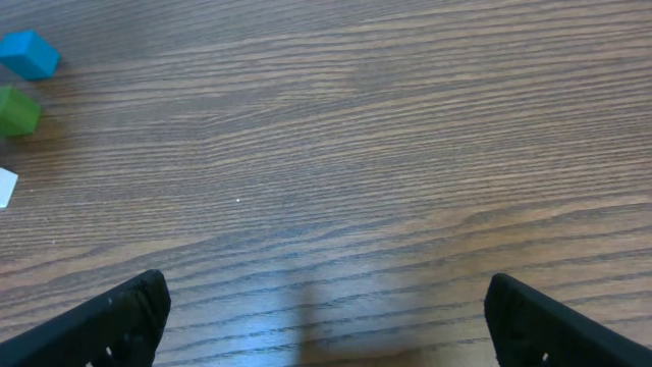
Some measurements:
> Is a small leftward camera yaw a good way to centre the blue cube at column 28, row 55?
Yes
> To approach the green cube at column 18, row 107 from its side facing toward the gripper, should you come in from the right or left, in the camera's view?
Right
> To move the green cube at column 18, row 107 to the centre of the picture, should it be slid right or left?
Right
